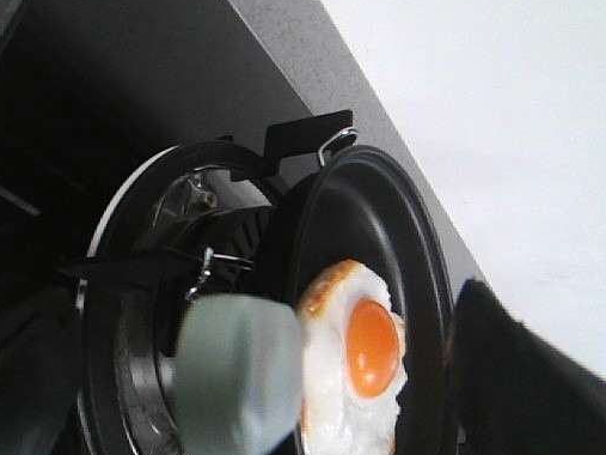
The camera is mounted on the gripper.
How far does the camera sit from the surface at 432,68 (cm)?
47.5 cm

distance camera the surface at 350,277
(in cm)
25.6 cm

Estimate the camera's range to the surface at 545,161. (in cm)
55.4 cm

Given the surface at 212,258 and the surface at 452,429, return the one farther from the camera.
the surface at 452,429

